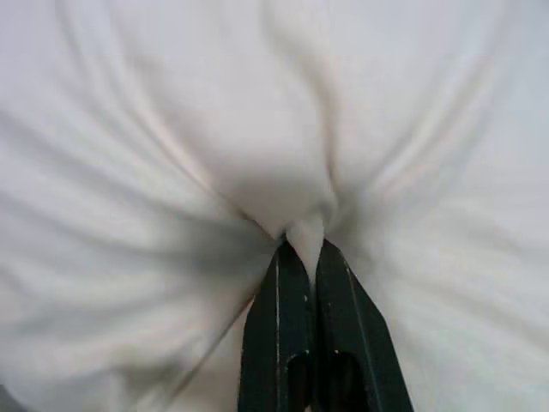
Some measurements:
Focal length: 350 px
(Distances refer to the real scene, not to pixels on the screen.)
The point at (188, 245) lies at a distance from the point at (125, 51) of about 56 mm.
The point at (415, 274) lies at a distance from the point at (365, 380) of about 50 mm.
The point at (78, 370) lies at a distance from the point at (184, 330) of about 32 mm.
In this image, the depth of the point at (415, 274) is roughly 102 mm.
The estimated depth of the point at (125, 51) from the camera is 94 mm.
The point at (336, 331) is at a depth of 67 mm.
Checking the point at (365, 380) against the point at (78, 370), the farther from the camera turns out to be the point at (78, 370).
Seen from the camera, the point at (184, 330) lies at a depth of 101 mm.
